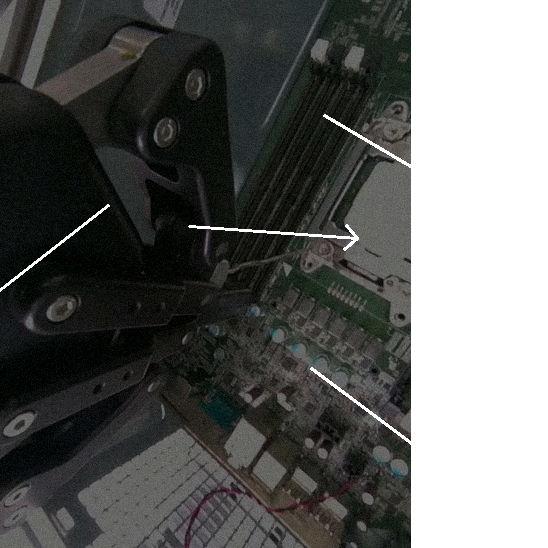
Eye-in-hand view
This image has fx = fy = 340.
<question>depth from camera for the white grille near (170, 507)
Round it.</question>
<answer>15 centimetres.</answer>
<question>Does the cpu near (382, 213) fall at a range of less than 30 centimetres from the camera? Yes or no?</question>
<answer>Yes.</answer>
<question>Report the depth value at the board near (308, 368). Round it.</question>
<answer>20 centimetres.</answer>
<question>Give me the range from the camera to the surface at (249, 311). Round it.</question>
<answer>22 centimetres.</answer>
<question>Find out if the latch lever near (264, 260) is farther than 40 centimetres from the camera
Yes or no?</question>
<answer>No.</answer>
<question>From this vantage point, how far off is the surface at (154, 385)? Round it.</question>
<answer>12 centimetres.</answer>
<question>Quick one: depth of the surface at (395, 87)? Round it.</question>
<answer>18 centimetres.</answer>
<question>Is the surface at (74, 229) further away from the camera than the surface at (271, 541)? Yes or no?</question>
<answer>No.</answer>
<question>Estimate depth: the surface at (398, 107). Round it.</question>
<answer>18 centimetres.</answer>
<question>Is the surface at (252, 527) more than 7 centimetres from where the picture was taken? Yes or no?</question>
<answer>Yes.</answer>
